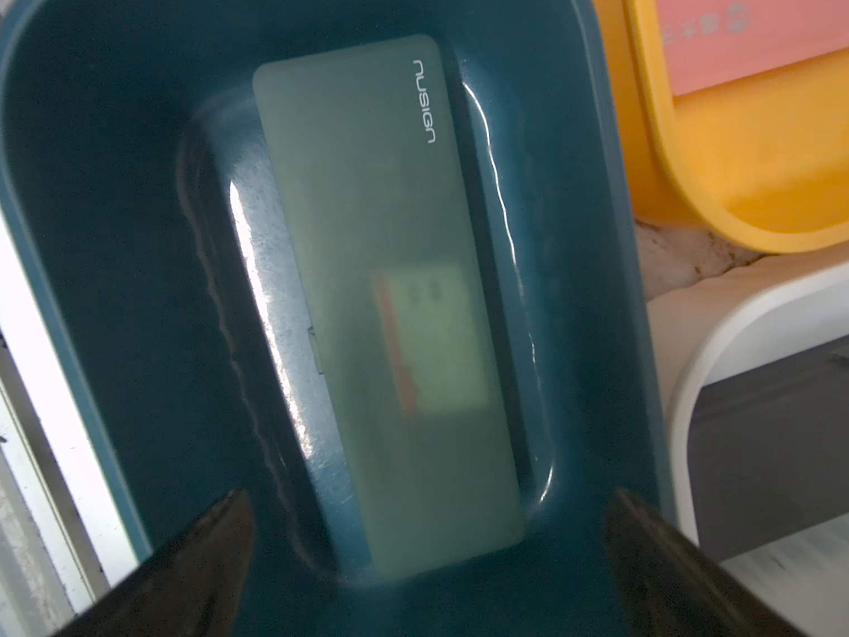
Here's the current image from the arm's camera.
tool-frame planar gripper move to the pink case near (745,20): Right by 123 millimetres; up by 114 millimetres.
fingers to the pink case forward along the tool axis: 117 millimetres.
